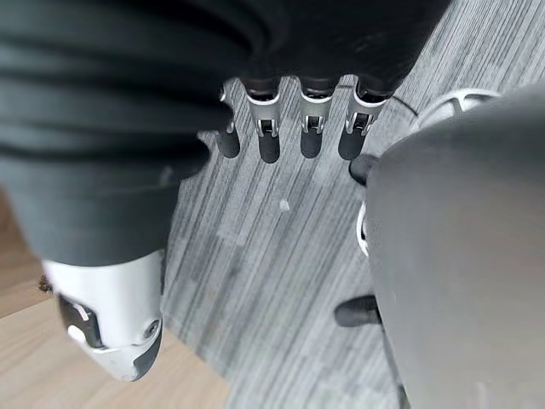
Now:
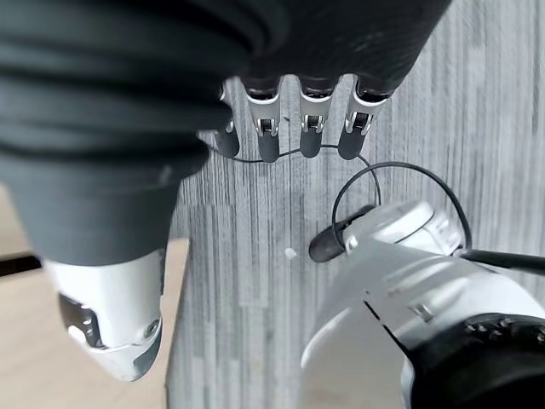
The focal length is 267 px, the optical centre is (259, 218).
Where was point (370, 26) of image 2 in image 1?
on the gripper
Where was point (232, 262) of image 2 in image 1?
[225, 192]
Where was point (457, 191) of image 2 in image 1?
hidden
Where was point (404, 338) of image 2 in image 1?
moved
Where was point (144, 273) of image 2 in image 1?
on the gripper
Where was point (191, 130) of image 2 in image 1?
on the gripper
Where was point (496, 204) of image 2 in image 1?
hidden
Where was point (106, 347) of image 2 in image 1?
on the gripper
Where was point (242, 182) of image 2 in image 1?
hidden
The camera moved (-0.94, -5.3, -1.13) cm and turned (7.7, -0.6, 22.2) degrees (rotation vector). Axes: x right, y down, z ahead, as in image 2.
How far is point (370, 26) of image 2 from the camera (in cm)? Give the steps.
Match in image 1: it moves with the camera, so can't triangulate
Depth ≈ 6.4 cm
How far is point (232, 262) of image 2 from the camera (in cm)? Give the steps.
Match in image 1: (225, 192)
Lens distortion: small
Without the rotation = (225, 192) rotated by (-7.7, 0.6, -22.2) degrees = (227, 241)
Shift in y = 241 - 262 = -21 px
Pixels from centre = 241 - 218 = 23 px
Depth = (focal length × move down - pixels from centre × move ahead) / shift = (267 × (-5.3) - 23 × (-1.13)) / (-21) = (-1415.1 - (-25.99)) / (-21) = -1389.11 / (-21) = 66.1 cm
